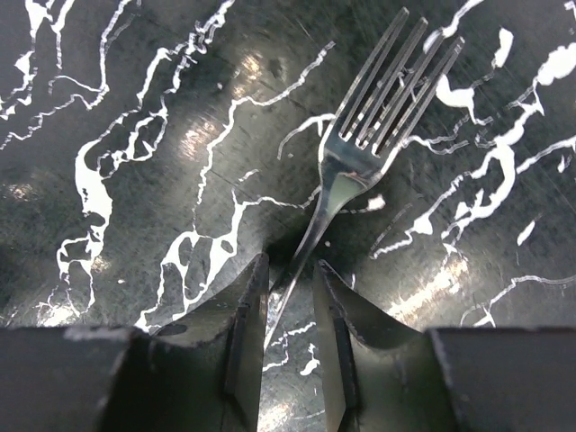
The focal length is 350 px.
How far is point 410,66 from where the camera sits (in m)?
0.124

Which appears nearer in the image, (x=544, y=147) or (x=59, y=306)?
(x=544, y=147)

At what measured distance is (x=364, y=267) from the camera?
0.491ft

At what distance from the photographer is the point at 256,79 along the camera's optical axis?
132 millimetres

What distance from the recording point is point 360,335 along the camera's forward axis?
70 millimetres

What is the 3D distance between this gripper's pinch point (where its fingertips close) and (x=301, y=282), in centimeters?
1.2

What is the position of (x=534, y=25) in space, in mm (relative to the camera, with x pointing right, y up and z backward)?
(81, 65, -116)

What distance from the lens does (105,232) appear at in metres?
0.160

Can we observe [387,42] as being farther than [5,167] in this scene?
No

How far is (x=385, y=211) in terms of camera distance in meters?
0.141

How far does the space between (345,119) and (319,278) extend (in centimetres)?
6.0

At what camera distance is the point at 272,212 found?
0.147 metres

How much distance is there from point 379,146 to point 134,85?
9.8 centimetres

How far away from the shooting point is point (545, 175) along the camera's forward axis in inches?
5.11

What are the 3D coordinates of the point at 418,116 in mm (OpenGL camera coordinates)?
(47, 38, -129)

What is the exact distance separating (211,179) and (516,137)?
117mm

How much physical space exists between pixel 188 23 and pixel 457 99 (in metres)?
0.102

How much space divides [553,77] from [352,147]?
72 millimetres

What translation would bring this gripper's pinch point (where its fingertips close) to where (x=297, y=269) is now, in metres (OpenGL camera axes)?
(0.004, -0.002, -0.005)

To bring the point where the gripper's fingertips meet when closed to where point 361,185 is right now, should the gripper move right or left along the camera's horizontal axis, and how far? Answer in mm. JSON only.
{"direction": "right", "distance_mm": 29}

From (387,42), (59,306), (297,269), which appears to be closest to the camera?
(387,42)

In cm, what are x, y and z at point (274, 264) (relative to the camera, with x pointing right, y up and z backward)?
(-0.7, -1.9, -15.4)

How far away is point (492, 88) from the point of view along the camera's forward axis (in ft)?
0.404

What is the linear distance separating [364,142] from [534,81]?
61mm

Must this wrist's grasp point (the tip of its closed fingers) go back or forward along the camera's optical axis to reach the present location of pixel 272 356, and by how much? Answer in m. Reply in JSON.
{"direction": "forward", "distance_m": 0.021}

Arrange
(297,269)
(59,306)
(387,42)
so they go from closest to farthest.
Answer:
1. (387,42)
2. (297,269)
3. (59,306)
